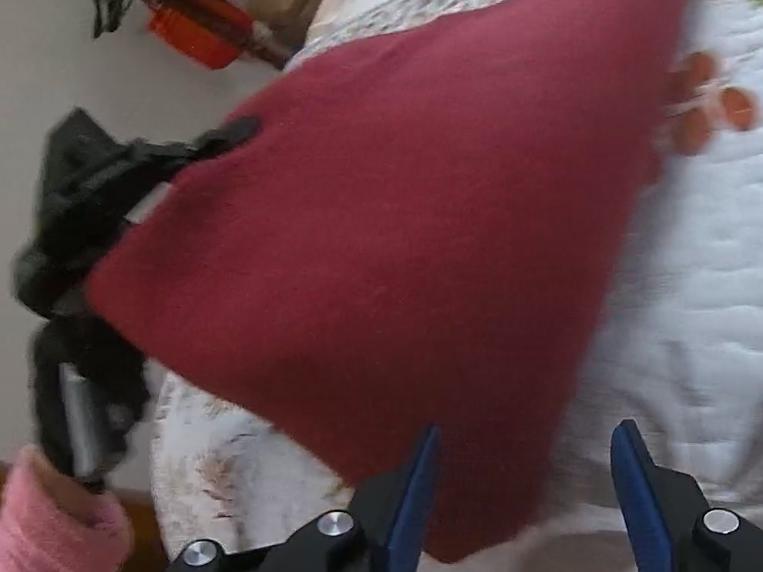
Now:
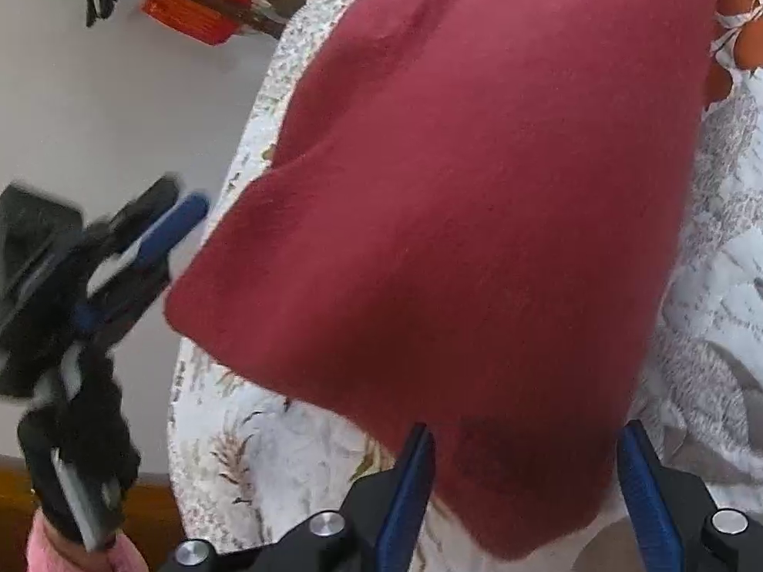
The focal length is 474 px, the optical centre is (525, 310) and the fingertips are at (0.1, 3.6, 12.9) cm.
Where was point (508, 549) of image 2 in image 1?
[452, 556]
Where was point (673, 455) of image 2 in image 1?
[591, 484]
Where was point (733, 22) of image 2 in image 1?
[673, 111]
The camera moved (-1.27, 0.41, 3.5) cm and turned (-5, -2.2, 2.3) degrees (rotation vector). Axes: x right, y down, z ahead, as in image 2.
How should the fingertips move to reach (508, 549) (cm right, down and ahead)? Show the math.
Same point in image 1: (452, 556)
Lens distortion: too large to triangulate
Estimated depth ~ 15.6 cm
Right of the camera ~ -0.6 cm
Down from the camera ~ 8.6 cm
From the fingertips = (right, down, depth) - fingertips = (-0.6, 8.6, 15.6) - (0.1, 3.6, 12.9) = (-0.7, 5.0, 2.7) cm
Between the fingers? no
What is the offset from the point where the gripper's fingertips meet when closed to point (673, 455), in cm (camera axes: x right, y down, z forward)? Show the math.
Same point in image 1: (591, 484)
Lens distortion: too large to triangulate
Estimated depth ~ 14.4 cm
Right of the camera ~ 4.9 cm
Down from the camera ~ 4.7 cm
From the fingertips = (right, down, depth) - fingertips = (4.9, 4.7, 14.4) - (0.1, 3.6, 12.9) = (4.8, 1.1, 1.5) cm
Between the fingers? maybe
